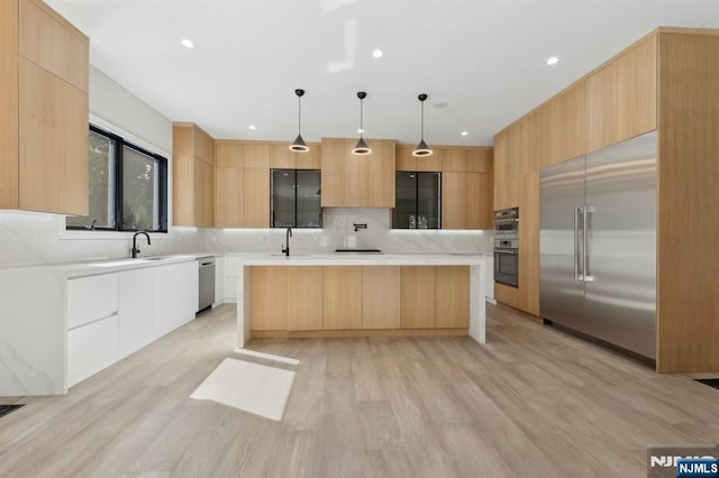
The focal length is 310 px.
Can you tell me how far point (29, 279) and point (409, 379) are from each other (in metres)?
2.98

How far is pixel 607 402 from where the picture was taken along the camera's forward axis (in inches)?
88.6

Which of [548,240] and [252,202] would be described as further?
[252,202]

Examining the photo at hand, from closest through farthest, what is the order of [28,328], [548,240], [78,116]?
[28,328] → [78,116] → [548,240]

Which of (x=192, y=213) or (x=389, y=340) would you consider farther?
(x=192, y=213)

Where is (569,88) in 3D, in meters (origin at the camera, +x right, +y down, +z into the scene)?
(2.55, -1.84, 3.82)

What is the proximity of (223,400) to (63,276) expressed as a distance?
1494 mm

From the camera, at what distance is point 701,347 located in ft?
9.05

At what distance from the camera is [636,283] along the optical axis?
290cm

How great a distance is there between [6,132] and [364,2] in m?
2.83

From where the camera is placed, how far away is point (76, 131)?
285 centimetres

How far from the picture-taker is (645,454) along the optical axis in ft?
5.54

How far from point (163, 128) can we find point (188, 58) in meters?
2.04

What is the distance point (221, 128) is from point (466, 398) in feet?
17.4

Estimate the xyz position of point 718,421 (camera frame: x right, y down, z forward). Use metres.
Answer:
(2.29, 1.17, 2.01)

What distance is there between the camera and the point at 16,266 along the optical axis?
252 cm

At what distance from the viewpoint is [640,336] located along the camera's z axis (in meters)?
2.87

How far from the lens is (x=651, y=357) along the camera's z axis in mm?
2789

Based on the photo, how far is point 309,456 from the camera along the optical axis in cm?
168

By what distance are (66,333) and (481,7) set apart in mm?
4064

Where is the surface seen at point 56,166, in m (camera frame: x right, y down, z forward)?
(-2.55, -0.61, 2.65)

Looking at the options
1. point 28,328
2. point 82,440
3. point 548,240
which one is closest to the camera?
point 82,440

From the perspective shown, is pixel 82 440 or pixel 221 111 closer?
pixel 82 440
